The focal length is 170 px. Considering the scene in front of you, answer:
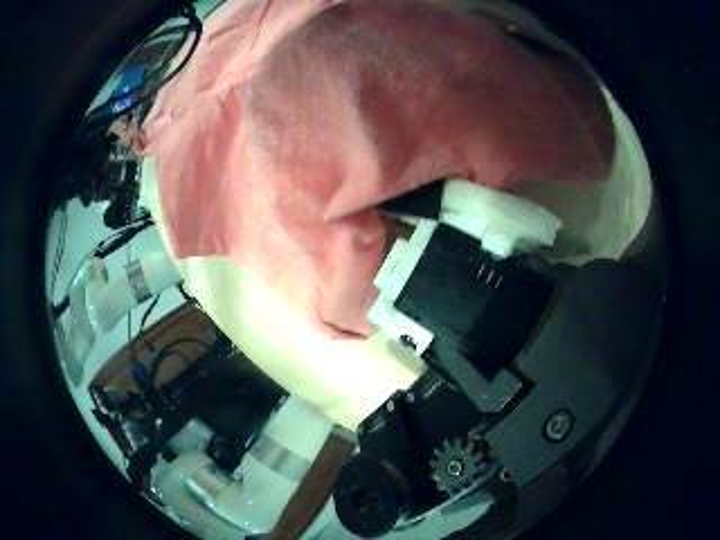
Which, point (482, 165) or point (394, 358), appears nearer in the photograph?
point (482, 165)

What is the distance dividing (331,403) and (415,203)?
0.222 m

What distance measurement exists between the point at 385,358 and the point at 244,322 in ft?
0.497

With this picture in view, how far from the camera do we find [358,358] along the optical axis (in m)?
0.105

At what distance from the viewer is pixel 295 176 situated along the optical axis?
6.4 centimetres

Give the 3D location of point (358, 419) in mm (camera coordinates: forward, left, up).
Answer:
(164, -5, -192)

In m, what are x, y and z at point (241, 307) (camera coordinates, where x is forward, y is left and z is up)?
(0.143, 0.109, -0.040)

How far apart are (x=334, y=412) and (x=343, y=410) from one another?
32 millimetres

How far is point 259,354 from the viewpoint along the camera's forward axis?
0.590 feet

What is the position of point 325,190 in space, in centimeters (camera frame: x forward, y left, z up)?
(6.4, 1.2, 3.0)

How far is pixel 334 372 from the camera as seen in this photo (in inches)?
4.93

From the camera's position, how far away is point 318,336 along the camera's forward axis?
0.110 m

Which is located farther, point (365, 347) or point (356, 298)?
point (365, 347)

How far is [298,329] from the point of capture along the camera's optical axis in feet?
0.384

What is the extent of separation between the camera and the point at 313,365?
0.437ft

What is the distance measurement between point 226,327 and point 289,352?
0.450 ft

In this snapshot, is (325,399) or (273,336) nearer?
(273,336)

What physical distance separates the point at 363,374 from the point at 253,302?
0.347ft

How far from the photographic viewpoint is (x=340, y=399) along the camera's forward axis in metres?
0.148

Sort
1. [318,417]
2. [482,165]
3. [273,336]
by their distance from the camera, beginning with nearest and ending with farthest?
[482,165] → [273,336] → [318,417]

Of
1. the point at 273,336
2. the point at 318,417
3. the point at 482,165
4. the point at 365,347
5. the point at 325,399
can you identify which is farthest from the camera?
the point at 318,417

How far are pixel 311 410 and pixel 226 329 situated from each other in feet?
0.594

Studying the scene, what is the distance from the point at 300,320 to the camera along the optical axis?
0.110 metres
